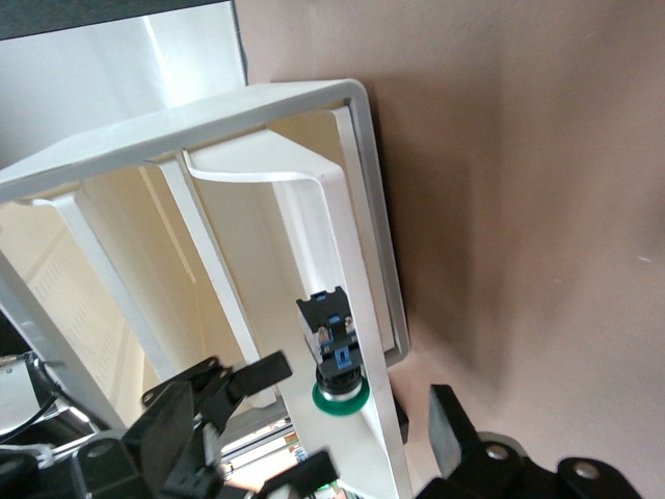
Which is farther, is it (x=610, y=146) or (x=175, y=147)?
(x=175, y=147)

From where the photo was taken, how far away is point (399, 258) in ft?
1.218

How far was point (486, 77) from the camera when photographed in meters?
0.196

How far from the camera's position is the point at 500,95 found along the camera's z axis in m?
0.191

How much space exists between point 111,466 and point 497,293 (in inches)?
8.50

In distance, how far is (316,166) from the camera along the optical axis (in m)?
0.175

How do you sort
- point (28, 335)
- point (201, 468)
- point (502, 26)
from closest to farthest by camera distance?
point (502, 26)
point (201, 468)
point (28, 335)

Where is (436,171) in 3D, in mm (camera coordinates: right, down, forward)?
(66, -55, 265)

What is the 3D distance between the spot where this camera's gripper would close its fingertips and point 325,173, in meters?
0.096

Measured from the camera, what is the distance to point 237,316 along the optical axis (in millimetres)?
338

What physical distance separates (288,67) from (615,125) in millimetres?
416

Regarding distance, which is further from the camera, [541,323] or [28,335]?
[28,335]

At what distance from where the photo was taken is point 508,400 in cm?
27.4

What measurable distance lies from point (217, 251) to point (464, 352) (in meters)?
0.206

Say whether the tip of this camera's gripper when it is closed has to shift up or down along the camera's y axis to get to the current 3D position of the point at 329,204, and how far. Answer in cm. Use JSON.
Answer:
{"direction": "up", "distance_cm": 8.4}

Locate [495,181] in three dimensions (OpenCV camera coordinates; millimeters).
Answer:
(85, -39, 215)

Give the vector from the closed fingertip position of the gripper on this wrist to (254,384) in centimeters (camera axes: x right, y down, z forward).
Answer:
(-5.6, 4.4, 16.4)

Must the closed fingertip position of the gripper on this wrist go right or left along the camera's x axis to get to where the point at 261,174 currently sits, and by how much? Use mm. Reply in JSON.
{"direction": "left", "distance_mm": 23}

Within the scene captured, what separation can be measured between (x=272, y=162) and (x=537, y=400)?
209 millimetres

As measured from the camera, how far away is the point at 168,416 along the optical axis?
13.0cm

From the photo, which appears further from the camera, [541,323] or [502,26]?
[541,323]

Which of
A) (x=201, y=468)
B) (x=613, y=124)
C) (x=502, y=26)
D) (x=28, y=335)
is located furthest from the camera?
(x=28, y=335)

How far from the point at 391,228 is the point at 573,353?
192mm

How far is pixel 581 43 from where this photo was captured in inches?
5.77

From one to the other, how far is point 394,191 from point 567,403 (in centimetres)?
19.3

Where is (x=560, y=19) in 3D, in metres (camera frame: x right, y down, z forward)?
(0.085, -0.089, 0.151)

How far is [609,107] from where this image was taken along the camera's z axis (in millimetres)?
145
